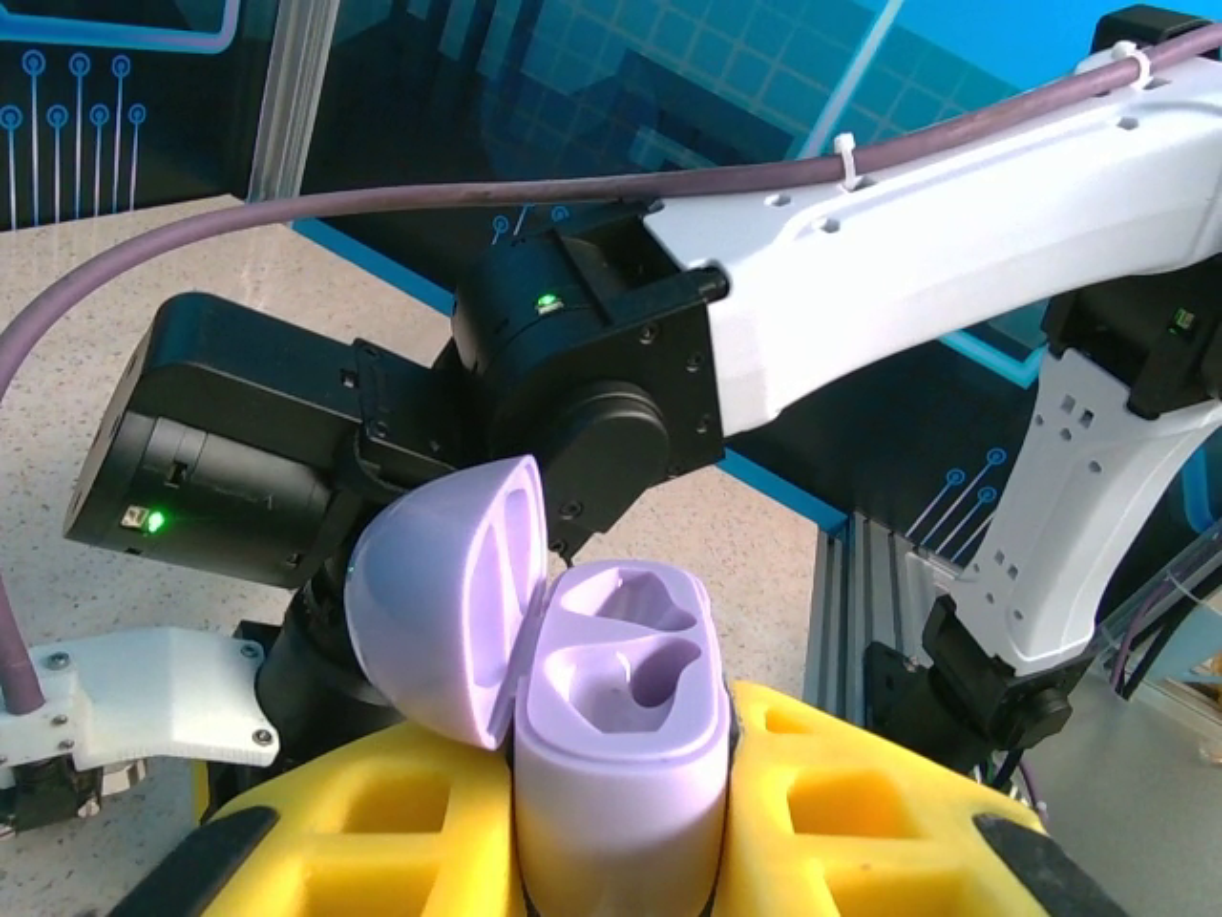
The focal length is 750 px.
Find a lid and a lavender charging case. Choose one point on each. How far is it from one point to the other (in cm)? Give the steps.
Lid: at (447, 572), depth: about 6.5 cm
Lavender charging case: at (600, 663), depth: about 7.4 cm
Difference across the image: about 1.7 cm
Depth difference = 7.4 - 6.5 = 0.9 cm
Total distance = sqrt(difference across the image^2 + depth difference^2) = sqrt(1.7^2 + 0.9^2) = 1.9 cm
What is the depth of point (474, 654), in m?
0.066
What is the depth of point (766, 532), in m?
0.692
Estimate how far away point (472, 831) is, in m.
0.061
